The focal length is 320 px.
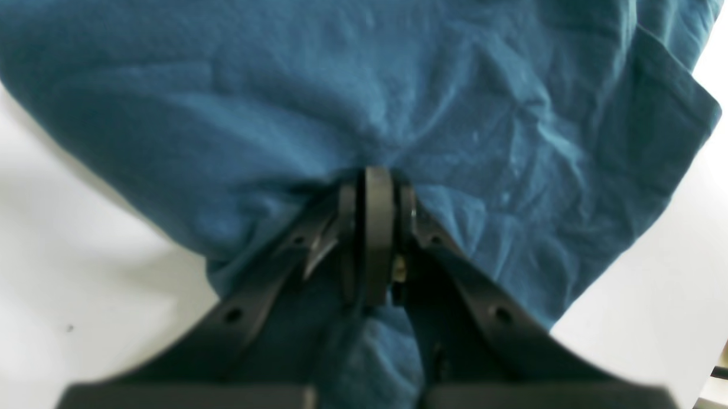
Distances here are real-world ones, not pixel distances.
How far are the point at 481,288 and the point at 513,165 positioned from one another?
85mm

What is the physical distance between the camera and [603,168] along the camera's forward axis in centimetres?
15.2

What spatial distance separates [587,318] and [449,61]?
5.50 inches

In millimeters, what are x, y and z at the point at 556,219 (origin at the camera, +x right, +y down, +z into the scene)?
(87, 7, 142)

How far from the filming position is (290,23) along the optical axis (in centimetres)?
10.7

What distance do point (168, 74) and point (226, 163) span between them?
0.03m

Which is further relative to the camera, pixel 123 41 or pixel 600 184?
pixel 600 184

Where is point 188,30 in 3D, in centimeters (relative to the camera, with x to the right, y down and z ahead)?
(-5.2, -5.2, 9.7)

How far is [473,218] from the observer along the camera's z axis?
0.433 ft

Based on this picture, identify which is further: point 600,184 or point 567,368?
point 600,184

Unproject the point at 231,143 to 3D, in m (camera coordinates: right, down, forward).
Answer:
(-0.041, -0.019, 0.100)

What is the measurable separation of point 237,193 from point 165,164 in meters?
0.02

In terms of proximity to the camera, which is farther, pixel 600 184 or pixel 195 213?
pixel 600 184

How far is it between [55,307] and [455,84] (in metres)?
0.15

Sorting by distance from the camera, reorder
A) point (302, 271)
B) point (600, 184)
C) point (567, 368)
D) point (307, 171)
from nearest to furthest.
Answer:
point (567, 368)
point (302, 271)
point (307, 171)
point (600, 184)

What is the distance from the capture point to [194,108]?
0.322 ft

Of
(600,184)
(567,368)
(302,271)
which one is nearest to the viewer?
(567,368)

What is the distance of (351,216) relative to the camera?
0.09 metres

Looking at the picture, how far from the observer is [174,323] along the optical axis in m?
0.10

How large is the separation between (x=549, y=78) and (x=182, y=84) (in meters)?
0.15

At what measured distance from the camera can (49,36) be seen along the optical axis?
8.8cm

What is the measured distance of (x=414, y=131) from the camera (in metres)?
0.12

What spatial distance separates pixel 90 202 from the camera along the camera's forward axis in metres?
0.10
